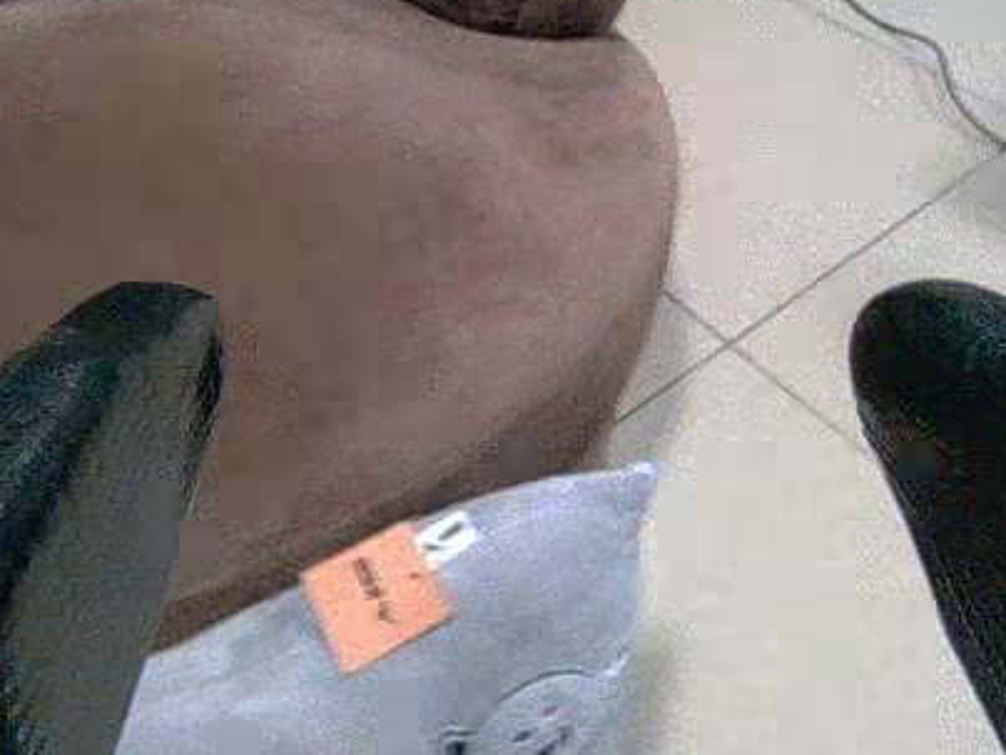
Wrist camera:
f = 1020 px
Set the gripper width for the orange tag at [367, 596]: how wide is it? 5.3 centimetres
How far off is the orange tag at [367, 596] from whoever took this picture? 43.2 centimetres
